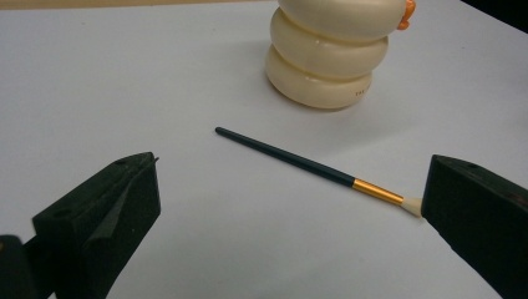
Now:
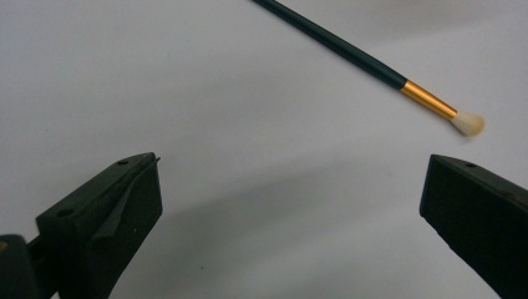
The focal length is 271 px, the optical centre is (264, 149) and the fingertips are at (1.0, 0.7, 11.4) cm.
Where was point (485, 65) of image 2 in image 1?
[414, 160]
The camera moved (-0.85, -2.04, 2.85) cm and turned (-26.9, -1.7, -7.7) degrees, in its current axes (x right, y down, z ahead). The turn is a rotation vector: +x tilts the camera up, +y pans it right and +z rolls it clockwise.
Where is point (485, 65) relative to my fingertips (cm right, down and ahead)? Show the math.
Match in image 1: (414, 160)
Lens distortion: small
Without the rotation = (414, 160) rotated by (26.9, 1.7, 7.7) degrees = (443, 48)
Disparity in x = 443 - 485 = -42 px
Pixels from centre = 443 - 264 = 179 px
Depth = (focal length * move right - pixels from centre * move ahead) / disparity = (271 * (-0.85) - 179 * 2.85) / (-42) = (-230.35 - 510.15) / (-42) = -740.5 / (-42) = 17.6 cm
Right of the camera ≈ 14.5 cm
Down from the camera ≈ -5.5 cm
Offset = (right, down, depth) - fingertips = (14.5, -5.5, 17.6) - (1.0, 0.7, 11.4) = (13.5, -6.2, 6.2) cm
Would the fingertips close on that exact spot? no
